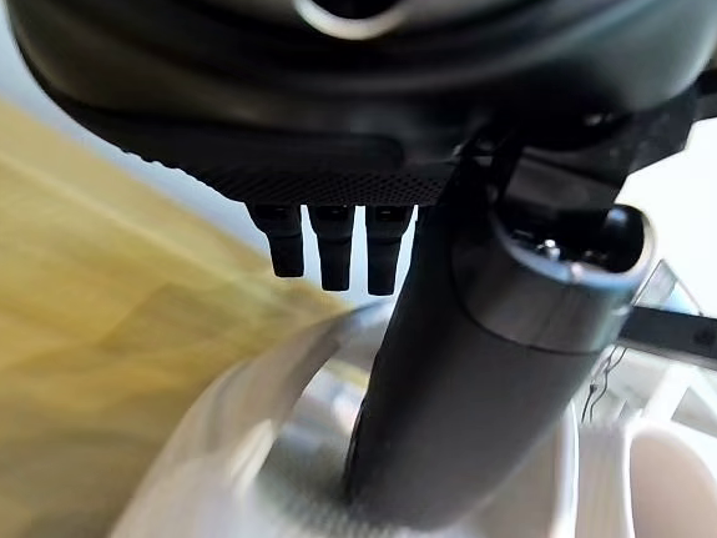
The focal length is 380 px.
Need the farther of point (233, 181) and point (106, 498) from the camera. Format: JSON Answer: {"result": "point (106, 498)"}
how far away is point (464, 408) from the camera in this shot
[cm] Format: JSON Answer: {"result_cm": 6.6}
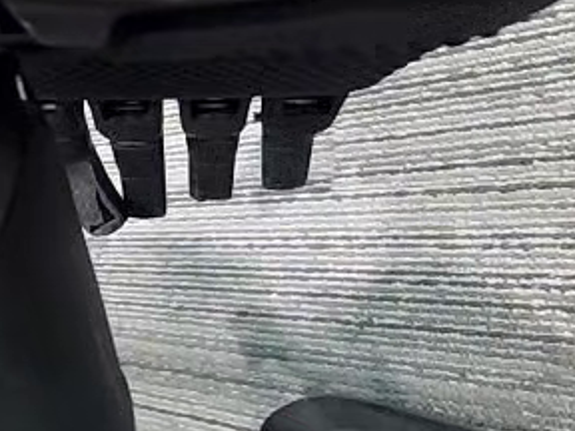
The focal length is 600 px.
how far away is point (236, 62) from the camera in this shot
[cm] Format: JSON Answer: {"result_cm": 6.6}
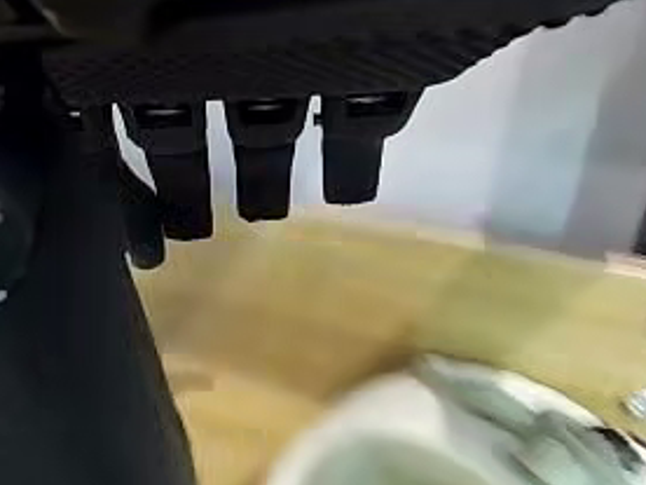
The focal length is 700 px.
how far away is point (69, 361) from the camera in this shot
[cm] Format: JSON Answer: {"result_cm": 5.9}
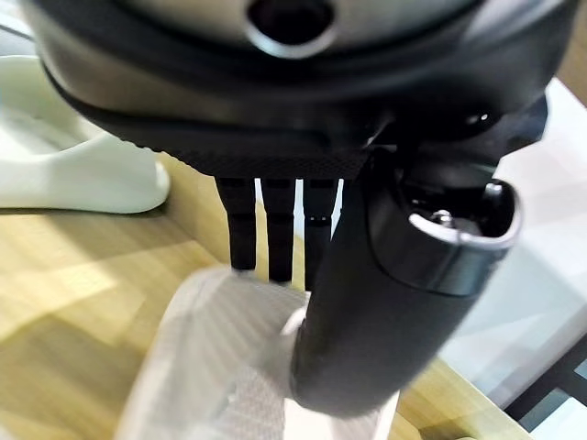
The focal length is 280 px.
how far away is point (272, 295) from the camera in this shot
[cm] Format: JSON Answer: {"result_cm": 18.5}
